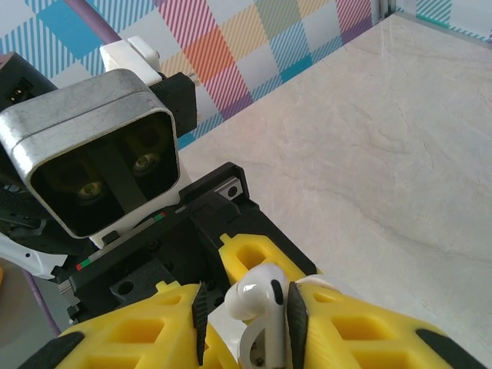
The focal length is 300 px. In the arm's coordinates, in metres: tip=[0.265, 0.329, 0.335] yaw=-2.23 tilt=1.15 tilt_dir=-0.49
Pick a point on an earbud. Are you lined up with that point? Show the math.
Earbud: at (260, 294)
Where the gripper would land if it went straight down: (247, 299)
Gap right in the picture ≈ 0.007 m
Gap up in the picture ≈ -0.002 m
Picture right, in the arm's axes = (cos(yaw), sin(yaw)) = (cos(-2.23), sin(-2.23)) = (-0.612, -0.790)
Picture up, in the arm's axes = (-sin(yaw), cos(yaw)) = (0.790, -0.612)
Move = gap right · picture right + gap up · picture up = 0.007 · (-0.612, -0.790) + (-0.002) · (0.790, -0.612) = (-0.006, -0.004) m
New position = tip + move = (0.265, 0.329) + (-0.006, -0.004) = (0.259, 0.325) m
Length of the move = √((-0.006)² + (-0.004)²) = 0.007 m
Lined up (within 0.02 m)? 0.007 < 0.02, so yes
